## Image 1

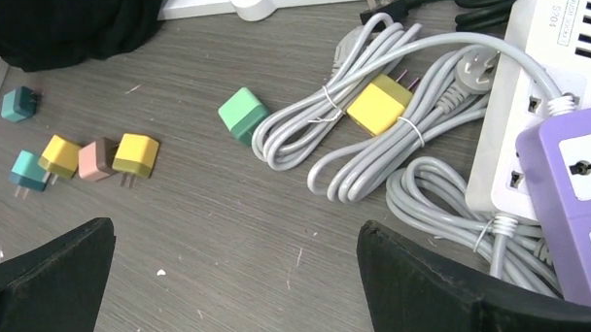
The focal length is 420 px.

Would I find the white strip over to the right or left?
right
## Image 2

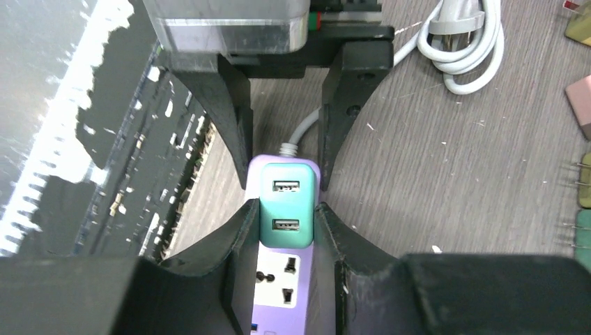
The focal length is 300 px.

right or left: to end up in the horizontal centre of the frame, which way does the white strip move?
right
